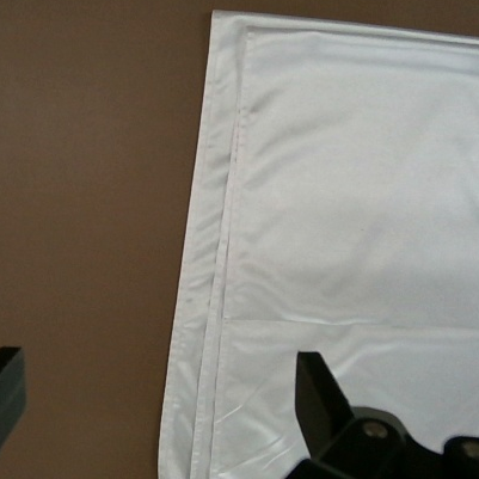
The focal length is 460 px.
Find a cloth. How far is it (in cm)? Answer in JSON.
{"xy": [379, 222], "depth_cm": 56.7}
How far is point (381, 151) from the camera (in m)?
0.560
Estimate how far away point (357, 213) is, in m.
0.566
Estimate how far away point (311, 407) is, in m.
0.131
